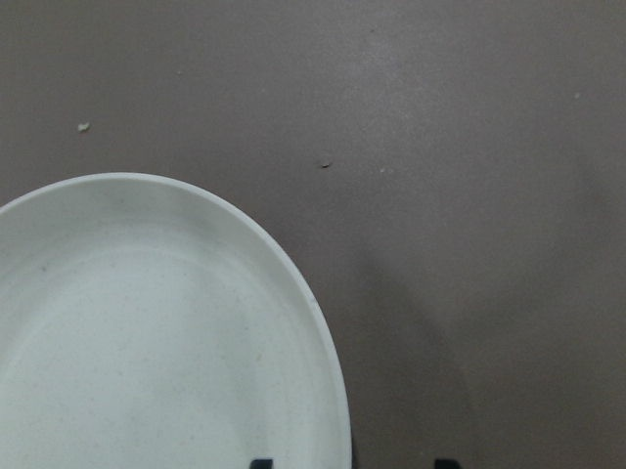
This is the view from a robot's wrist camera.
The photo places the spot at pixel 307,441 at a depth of 6.4 inches.
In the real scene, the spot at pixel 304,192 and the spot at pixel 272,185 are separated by 0.6 inches, point to point.
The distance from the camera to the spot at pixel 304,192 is 7.8 inches.
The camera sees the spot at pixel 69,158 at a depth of 8.9 inches.
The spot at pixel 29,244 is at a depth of 7.8 inches.
